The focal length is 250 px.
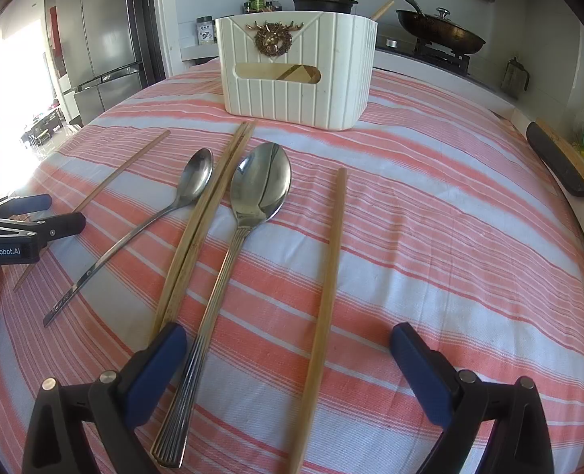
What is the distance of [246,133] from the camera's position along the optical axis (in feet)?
0.724

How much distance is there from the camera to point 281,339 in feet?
0.347

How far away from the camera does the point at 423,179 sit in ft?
0.605

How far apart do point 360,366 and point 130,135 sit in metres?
0.341

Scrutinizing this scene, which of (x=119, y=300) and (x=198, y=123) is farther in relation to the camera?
(x=198, y=123)

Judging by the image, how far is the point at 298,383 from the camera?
0.092 m

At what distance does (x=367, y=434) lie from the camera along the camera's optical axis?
0.076 m

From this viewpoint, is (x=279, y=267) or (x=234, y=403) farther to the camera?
(x=279, y=267)

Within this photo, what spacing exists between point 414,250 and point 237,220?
11.1cm

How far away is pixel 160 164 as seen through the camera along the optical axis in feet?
0.647

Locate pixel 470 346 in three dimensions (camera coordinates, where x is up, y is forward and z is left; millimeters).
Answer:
(-57, 97, -97)

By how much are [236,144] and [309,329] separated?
169 millimetres

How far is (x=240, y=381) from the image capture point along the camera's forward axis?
0.092 meters

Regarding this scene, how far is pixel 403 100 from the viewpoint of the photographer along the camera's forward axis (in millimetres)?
324

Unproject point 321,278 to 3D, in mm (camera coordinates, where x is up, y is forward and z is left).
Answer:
(-22, 126, -15)

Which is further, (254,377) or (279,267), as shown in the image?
(279,267)

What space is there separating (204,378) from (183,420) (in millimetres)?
23

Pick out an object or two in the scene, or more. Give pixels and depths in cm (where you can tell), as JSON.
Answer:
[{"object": "white ribbed utensil holder", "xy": [295, 69], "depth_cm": 19.6}, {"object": "large spoon", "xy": [247, 214], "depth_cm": 14.9}, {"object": "wok", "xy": [440, 29]}, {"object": "single chopstick", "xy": [327, 278], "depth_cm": 12.6}, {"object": "dark tray", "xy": [556, 162]}, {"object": "smaller spoon", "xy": [162, 214], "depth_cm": 15.4}]
